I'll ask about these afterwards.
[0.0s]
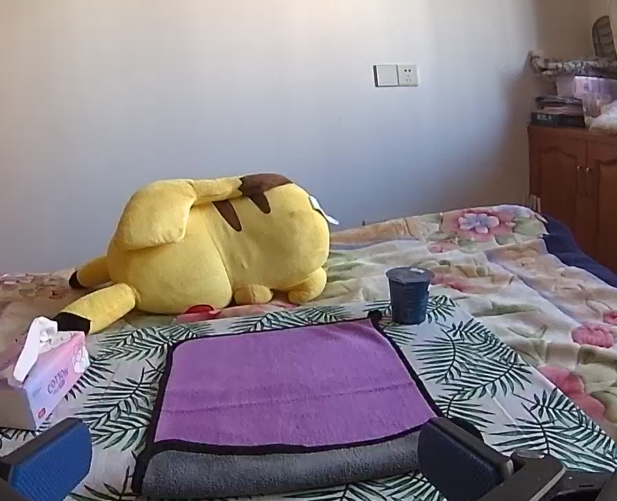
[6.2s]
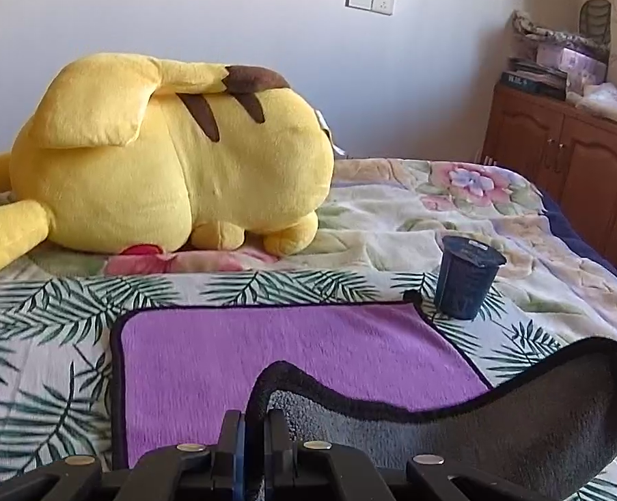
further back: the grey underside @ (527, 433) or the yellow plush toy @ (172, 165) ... yellow plush toy
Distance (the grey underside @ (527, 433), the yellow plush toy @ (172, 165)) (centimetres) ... 45.0
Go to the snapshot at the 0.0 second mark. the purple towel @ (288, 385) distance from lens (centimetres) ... 54.9
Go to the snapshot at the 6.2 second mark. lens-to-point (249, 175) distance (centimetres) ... 57.9
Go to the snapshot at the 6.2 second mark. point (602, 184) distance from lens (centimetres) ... 138.7
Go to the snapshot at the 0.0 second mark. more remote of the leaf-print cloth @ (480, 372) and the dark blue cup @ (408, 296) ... dark blue cup
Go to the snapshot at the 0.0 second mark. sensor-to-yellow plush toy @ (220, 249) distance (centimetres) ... 84.7
